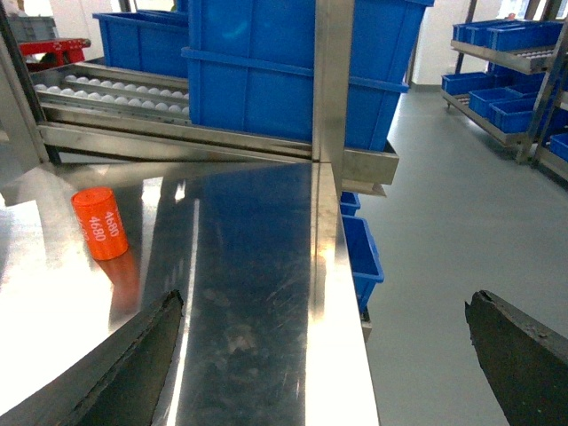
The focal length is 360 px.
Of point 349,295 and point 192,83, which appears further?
point 192,83

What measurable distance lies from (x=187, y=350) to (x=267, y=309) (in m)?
0.090

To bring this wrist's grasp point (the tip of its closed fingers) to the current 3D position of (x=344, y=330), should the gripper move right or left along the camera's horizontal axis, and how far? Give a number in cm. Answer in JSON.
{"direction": "right", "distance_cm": 4.6}

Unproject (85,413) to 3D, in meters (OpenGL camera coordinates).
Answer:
(-0.038, -0.035, -0.066)

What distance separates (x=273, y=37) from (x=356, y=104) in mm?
217

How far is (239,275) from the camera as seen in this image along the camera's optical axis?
431mm

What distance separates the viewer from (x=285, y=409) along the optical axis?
28.5 centimetres

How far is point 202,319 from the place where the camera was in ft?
1.216

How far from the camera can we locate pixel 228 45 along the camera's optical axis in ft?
2.390

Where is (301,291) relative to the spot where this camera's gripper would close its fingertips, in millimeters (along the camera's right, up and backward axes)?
(4, -58, -306)

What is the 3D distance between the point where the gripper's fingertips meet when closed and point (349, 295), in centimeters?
31.2

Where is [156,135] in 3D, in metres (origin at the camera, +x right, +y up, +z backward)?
(-0.291, 0.187, -0.776)

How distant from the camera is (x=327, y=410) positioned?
28.5 cm

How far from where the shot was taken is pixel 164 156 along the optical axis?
0.766 metres

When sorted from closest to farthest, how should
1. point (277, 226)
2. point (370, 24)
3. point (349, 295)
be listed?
point (349, 295) < point (277, 226) < point (370, 24)

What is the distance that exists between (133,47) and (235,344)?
3.794 ft

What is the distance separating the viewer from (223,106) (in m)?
0.794

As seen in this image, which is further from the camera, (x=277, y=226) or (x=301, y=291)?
(x=277, y=226)

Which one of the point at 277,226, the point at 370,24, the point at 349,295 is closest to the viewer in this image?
the point at 349,295

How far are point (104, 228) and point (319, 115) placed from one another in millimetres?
442

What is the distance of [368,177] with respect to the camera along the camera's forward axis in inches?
32.19

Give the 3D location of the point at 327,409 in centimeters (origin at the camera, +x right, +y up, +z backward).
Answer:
(3.0, -15.1, -28.5)

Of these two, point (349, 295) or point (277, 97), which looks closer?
point (349, 295)

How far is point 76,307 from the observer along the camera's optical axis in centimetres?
38.3

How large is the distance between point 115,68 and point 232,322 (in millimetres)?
1114

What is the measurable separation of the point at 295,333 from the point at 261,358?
0.045 meters

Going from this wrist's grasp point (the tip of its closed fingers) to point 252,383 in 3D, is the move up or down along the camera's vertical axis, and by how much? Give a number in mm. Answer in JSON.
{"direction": "down", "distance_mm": 117}
